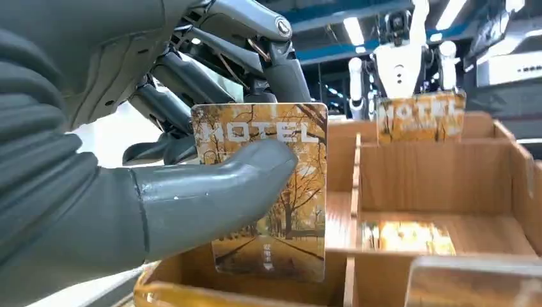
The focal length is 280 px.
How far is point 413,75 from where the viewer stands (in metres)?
1.641

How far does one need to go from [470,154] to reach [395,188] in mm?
42

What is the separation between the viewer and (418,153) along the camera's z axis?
152 millimetres

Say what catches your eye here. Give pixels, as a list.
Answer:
- hotel card (281,192)

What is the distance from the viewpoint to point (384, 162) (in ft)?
0.518

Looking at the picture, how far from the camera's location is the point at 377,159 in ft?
0.520

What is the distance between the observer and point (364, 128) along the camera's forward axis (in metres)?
0.182

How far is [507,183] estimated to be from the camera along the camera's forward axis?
0.143 metres

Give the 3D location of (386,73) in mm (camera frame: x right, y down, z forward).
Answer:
(675, -526, 1705)

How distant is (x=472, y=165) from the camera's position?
146 mm

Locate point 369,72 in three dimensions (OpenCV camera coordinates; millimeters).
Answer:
(616, -576, 1841)

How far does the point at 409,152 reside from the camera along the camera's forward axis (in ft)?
0.501
